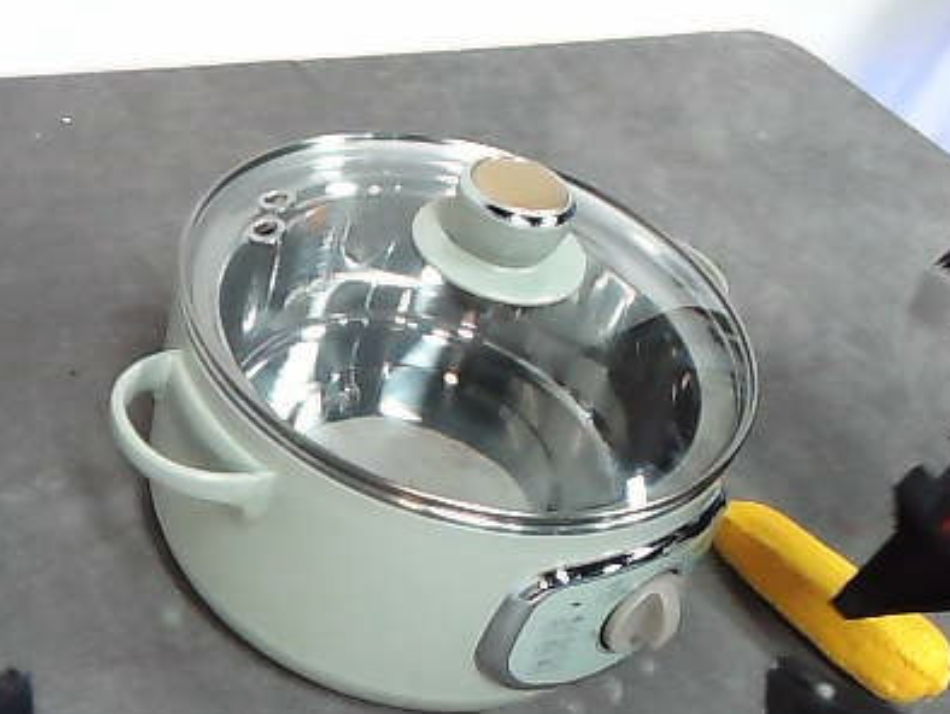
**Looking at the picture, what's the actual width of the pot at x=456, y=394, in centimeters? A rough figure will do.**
22 cm.

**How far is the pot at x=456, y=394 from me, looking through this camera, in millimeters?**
566 mm.

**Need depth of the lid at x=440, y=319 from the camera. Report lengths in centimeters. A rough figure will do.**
53 cm.

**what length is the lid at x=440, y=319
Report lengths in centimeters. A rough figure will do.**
23 cm.

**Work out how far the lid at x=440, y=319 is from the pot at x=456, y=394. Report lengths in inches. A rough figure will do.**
2 in.

